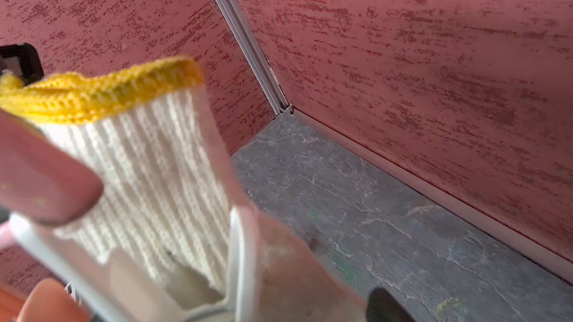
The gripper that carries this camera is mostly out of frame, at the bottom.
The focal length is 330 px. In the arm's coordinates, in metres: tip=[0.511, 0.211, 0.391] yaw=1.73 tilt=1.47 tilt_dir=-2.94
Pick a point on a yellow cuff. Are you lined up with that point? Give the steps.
Yellow cuff: at (99, 92)
Where the gripper would land if lowered straight down: (250, 309)
Offset right in the image ≈ -0.003 m
Offset up in the image ≈ 0.010 m
Image right, in the arm's axes = (cos(yaw), sin(yaw)) = (cos(1.73), sin(1.73)) = (-0.159, 0.987)
Image up, in the arm's axes = (-sin(yaw), cos(yaw)) = (-0.987, -0.159)
Move = offset right × image right + offset up × image up = -0.003 × (-0.159, 0.987) + 0.010 × (-0.987, -0.159) = (-0.009, -0.005) m
Target = tip + move = (0.511, 0.211) + (-0.009, -0.005) = (0.502, 0.206) m
Length of the move = √((-0.009)² + (-0.005)²) = 0.010 m
Lined up (within 0.02 m)? 0.010 < 0.02, so yes
